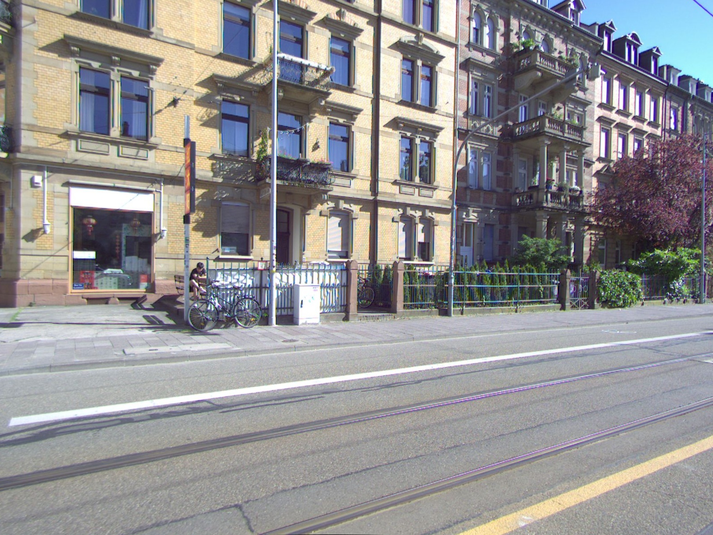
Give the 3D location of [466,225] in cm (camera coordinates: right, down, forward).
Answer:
(600, -222, 2443)

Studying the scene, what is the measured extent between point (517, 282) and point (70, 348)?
15.0 metres

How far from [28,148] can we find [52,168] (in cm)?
80

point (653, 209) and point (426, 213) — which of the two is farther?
point (653, 209)

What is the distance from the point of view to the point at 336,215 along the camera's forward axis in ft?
63.3

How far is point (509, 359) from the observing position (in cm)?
748

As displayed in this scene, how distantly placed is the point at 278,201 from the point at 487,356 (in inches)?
514

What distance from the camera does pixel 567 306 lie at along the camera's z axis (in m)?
17.8

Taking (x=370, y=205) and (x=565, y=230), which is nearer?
(x=370, y=205)

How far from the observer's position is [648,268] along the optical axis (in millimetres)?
22610

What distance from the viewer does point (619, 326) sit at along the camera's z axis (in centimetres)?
1283

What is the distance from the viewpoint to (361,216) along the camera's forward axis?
1980 centimetres

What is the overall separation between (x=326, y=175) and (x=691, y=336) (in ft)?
42.9

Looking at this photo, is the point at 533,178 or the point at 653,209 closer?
the point at 653,209

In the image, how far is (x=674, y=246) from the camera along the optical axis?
22947 mm

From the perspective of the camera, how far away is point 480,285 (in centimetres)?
1587

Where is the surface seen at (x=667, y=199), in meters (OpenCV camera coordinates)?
(16.04, -3.40, 23.66)

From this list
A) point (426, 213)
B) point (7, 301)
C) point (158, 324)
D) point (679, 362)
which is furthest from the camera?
point (426, 213)

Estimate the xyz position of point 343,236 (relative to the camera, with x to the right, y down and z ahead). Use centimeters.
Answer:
(-58, -130, 1950)

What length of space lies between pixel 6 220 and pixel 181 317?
7.17 m

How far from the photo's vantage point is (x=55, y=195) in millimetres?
13138

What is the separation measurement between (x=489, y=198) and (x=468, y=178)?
5.58 ft

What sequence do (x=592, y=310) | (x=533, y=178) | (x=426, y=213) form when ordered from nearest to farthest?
(x=592, y=310) → (x=426, y=213) → (x=533, y=178)
